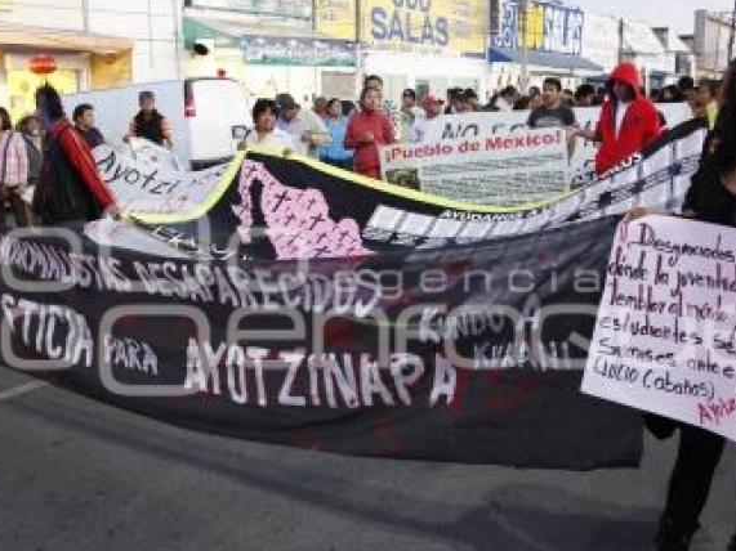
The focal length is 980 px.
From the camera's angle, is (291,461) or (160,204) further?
(160,204)

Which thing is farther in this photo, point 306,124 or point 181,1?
point 181,1

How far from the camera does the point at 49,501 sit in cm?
425

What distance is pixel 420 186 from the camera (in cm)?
943

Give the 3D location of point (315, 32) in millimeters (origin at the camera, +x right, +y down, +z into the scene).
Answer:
(-1528, -7020, 28566)

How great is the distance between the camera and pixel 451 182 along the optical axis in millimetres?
9275

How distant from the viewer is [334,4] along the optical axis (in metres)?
29.6

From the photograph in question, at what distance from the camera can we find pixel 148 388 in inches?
177

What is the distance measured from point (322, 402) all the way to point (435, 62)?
33.6m

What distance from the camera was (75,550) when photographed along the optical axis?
3.78 metres

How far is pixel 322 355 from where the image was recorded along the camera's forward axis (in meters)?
3.94

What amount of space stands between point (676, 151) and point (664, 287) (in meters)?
3.48

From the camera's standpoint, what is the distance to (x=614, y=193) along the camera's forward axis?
6.28m

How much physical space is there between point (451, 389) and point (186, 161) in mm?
12514

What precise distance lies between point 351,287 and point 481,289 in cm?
53

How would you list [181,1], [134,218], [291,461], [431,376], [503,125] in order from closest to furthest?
[431,376] → [291,461] → [134,218] → [503,125] → [181,1]

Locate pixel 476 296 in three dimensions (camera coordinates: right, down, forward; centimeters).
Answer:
(40, 8, 359)

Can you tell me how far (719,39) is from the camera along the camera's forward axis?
73686 millimetres

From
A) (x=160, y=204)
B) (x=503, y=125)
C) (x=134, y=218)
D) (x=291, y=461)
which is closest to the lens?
(x=291, y=461)

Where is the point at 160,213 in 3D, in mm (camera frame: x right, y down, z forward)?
(-1684, -507, 7981)

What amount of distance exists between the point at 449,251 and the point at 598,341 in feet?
2.21

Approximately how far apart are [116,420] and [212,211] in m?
1.87

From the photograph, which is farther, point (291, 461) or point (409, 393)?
point (291, 461)
